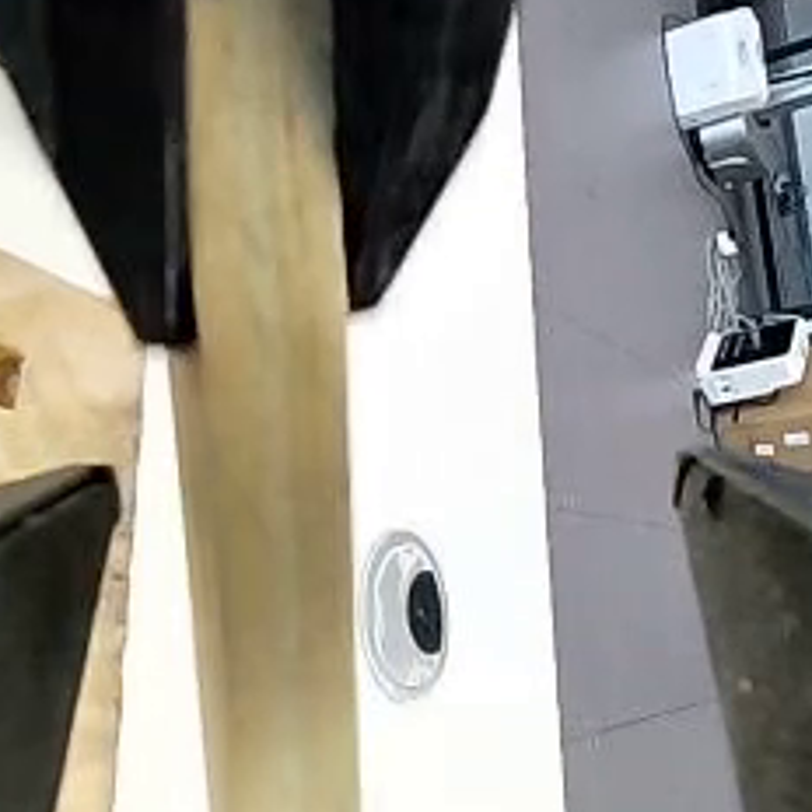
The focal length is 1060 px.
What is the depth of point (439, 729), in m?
0.363
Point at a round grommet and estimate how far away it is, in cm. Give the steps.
Position in the image: (400, 582)
Edges: (402, 533), (402, 701)
Span in the image = 701 - 533 = 168 px
Real span ≈ 5.5 cm
Depth = focal length × real span / span in the image = 1060 × 5.5 / 168 = 34.7 cm
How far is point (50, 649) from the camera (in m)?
0.082
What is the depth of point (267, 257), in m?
0.072
